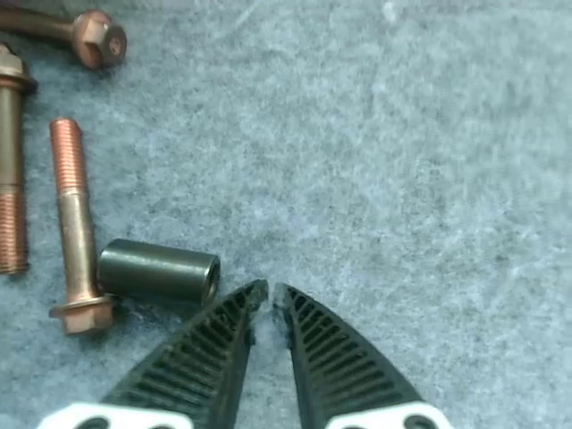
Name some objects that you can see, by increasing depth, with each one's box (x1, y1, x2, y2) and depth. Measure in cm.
black metal cylinder: [98, 240, 220, 306], 12.2 cm
copper flange bolt: [50, 118, 113, 334], 12.6 cm
copper flange bolt: [0, 6, 127, 69], 13.5 cm
copper flange bolt: [0, 43, 37, 274], 13.7 cm

